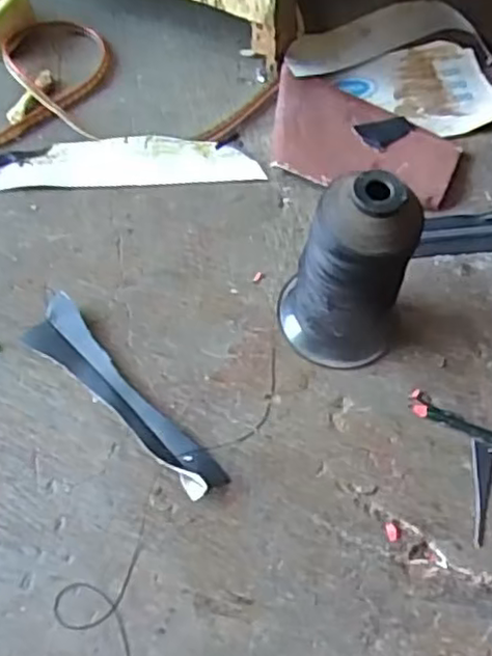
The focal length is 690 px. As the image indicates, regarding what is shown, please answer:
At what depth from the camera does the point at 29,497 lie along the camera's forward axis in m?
0.41

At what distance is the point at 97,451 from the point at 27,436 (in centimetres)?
4.6

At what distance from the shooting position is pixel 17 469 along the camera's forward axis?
0.42m

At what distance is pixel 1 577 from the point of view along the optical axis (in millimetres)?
390

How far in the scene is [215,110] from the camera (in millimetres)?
552

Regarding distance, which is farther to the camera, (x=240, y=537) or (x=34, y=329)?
(x=34, y=329)

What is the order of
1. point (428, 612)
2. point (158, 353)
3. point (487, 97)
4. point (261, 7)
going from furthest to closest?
point (487, 97) → point (261, 7) → point (158, 353) → point (428, 612)

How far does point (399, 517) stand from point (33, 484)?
22.2 centimetres

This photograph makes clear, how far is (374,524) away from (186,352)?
0.16 metres

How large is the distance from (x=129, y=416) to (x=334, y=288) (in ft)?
0.50

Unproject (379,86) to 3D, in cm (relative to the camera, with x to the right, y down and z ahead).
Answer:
(10.9, -19.7, 56.7)

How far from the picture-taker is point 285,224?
1.664 ft

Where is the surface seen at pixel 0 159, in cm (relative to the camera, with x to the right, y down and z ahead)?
(-18.4, -12.7, 51.1)

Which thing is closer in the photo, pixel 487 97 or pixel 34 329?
pixel 34 329

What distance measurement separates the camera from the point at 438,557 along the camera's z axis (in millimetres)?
409

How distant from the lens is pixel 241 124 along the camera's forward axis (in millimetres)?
543

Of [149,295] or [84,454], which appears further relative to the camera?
[149,295]

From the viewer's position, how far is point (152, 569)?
395 millimetres

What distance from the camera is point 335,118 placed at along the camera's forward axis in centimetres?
53.4

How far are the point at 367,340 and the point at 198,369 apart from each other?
11.4 centimetres

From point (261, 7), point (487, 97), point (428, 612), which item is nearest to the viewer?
point (428, 612)

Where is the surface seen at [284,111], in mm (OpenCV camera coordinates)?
(29, -165, 527)

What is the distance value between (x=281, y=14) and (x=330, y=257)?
0.805 ft
